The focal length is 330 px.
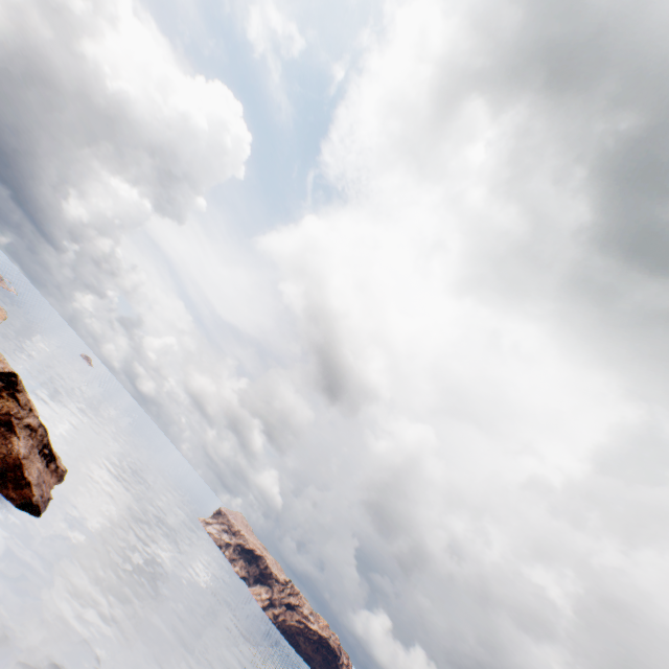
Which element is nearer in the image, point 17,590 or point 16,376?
point 17,590

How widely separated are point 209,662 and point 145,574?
67.9ft

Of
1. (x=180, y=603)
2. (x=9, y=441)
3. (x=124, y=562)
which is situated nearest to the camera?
(x=9, y=441)

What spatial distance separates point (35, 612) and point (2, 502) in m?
17.1

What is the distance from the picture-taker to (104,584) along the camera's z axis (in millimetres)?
52594

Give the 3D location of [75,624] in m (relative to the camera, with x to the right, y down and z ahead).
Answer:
(-31.61, 35.45, 40.88)

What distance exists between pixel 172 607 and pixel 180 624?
3934 millimetres

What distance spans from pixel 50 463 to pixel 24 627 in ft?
116

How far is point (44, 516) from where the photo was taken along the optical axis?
2050 inches

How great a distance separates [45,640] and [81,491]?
42.3m

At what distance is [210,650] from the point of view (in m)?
68.9

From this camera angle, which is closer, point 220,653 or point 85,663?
point 85,663

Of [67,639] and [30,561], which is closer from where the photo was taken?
[67,639]

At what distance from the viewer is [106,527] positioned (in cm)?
6856

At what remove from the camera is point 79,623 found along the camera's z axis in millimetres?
41625

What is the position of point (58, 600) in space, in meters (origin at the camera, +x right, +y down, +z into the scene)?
(-34.07, 32.78, 41.22)

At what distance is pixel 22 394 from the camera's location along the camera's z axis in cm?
5334

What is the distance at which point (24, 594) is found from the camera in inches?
1473

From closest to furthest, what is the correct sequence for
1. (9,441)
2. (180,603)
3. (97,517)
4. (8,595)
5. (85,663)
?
(8,595), (85,663), (9,441), (97,517), (180,603)

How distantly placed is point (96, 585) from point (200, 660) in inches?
1073

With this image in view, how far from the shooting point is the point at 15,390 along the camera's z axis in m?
52.6

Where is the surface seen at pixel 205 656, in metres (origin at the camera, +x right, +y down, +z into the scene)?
(-24.99, 62.42, 64.75)

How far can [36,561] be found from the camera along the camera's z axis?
141ft
